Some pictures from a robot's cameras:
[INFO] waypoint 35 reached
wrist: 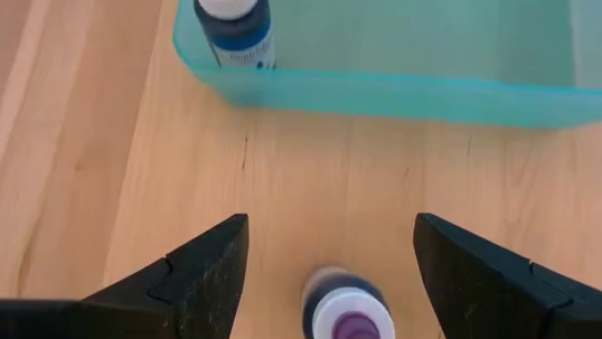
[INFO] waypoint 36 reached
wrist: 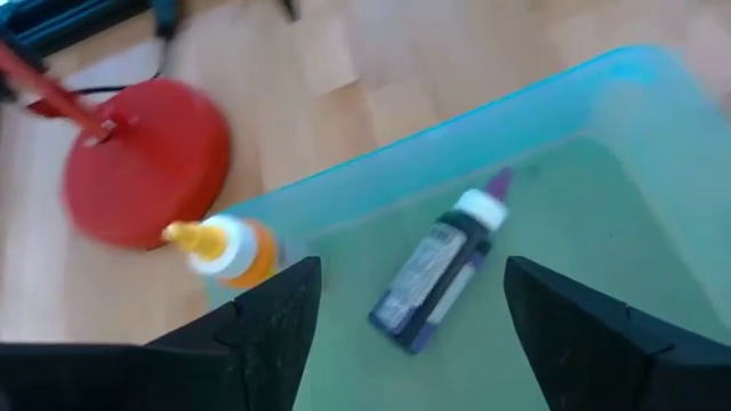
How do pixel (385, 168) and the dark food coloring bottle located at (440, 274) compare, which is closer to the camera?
Of pixel (385, 168) and the dark food coloring bottle located at (440, 274), the shallower in depth is the dark food coloring bottle located at (440, 274).
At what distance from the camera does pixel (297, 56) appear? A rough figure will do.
The estimated depth of pixel (297, 56) from the camera is 12 in.
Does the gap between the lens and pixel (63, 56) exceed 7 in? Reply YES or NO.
YES
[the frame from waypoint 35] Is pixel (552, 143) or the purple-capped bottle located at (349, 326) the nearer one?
Between the purple-capped bottle located at (349, 326) and pixel (552, 143), the nearer to the camera turns out to be the purple-capped bottle located at (349, 326).
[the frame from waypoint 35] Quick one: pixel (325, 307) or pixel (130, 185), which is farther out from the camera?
Of pixel (130, 185) and pixel (325, 307), the one farther from the camera is pixel (130, 185).
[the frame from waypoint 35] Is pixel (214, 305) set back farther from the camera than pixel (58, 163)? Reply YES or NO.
NO
